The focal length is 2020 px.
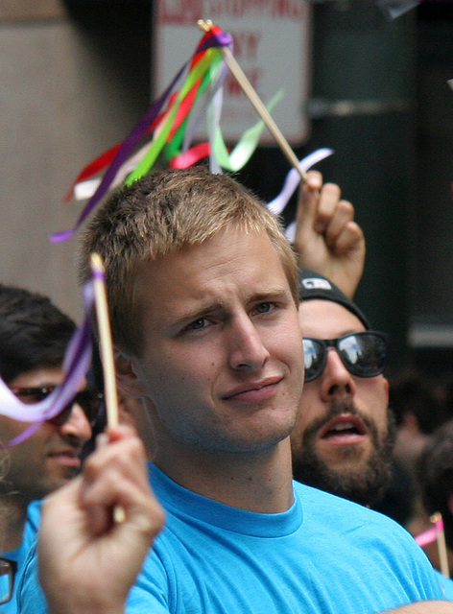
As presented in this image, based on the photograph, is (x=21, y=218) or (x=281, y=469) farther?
(x=21, y=218)

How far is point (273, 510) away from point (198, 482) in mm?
174

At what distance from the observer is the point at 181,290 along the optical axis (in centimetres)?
375

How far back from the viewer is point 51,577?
265 cm

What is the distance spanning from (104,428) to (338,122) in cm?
737

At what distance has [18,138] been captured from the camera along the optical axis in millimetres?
14031

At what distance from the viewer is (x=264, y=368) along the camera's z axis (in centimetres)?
373

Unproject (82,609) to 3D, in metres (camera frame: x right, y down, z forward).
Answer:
(-0.19, 0.39, 2.62)

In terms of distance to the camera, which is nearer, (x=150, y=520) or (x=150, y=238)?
(x=150, y=520)

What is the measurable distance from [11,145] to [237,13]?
252 centimetres

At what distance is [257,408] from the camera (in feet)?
12.2

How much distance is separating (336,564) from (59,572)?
51.1 inches

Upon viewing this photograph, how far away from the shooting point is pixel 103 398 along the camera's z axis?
619 cm

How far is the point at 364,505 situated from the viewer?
5.63 m

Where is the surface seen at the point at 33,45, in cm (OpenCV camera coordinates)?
(-136, -184, 1416)

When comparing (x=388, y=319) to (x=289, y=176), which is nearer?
(x=289, y=176)

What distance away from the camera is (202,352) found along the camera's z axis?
3.71 m

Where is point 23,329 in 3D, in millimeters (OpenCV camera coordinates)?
(-667, 74, 6621)

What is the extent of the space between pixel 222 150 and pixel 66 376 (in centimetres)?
307

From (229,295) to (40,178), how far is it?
10605 mm

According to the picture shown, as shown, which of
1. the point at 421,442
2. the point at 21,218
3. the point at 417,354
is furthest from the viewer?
the point at 417,354

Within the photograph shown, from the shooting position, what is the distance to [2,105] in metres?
13.8

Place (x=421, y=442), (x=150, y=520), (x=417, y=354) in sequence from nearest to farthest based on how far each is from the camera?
(x=150, y=520) → (x=421, y=442) → (x=417, y=354)
